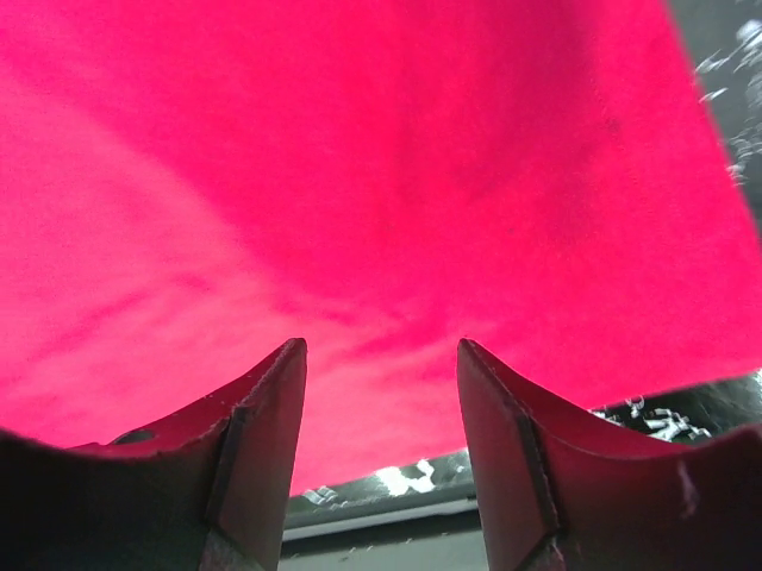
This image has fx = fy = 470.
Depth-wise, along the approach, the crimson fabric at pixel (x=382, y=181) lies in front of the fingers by 4.4 cm.
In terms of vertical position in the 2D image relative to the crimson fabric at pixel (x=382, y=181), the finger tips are further down.
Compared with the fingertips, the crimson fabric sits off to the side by 0.1 cm right.
